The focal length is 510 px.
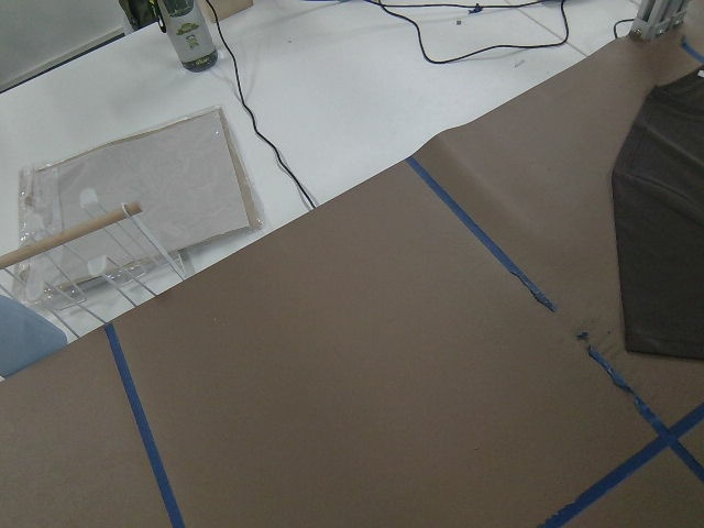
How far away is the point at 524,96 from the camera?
0.67 metres

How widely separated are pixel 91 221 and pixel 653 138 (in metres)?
0.65

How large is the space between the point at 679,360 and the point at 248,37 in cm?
88.4

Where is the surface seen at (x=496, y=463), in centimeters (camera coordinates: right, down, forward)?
(12.6, 17.2, 44.9)

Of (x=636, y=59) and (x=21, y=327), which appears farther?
(x=636, y=59)

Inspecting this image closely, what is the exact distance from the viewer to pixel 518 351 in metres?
0.50

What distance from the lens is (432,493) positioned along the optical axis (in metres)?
0.44

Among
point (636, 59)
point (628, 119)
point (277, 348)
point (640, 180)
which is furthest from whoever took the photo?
point (636, 59)

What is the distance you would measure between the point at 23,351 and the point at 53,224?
29.3cm

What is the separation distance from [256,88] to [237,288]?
0.47 meters

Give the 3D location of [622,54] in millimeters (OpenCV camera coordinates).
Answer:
(360, -284, 681)

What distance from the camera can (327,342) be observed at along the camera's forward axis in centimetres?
52.8

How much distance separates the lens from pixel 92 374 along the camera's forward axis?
54.4cm

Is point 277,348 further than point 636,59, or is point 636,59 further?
point 636,59

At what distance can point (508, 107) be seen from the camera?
2.163 feet

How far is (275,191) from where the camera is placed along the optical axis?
77.5 centimetres

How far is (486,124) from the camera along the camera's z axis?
64.9 centimetres

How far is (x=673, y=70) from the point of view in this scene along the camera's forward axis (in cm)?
65.5

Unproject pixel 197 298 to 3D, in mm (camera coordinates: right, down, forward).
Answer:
(-174, 35, 574)

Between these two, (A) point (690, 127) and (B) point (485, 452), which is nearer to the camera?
(B) point (485, 452)

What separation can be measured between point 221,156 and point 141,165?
133 mm

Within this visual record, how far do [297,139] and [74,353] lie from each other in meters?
0.46

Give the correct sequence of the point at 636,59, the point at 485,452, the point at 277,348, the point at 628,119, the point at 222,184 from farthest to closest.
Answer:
the point at 222,184
the point at 636,59
the point at 628,119
the point at 277,348
the point at 485,452
